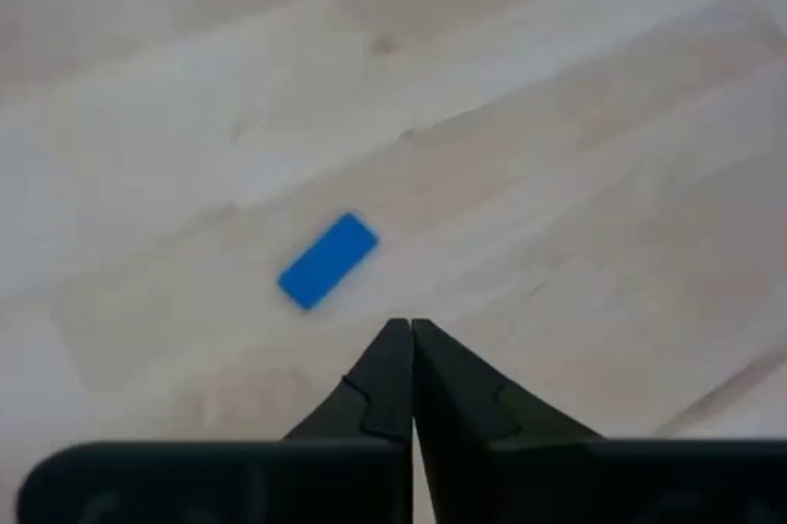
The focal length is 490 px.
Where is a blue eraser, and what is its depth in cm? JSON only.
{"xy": [311, 277], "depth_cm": 22.4}
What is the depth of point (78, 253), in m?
0.209
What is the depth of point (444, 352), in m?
0.087
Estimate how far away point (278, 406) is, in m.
0.213
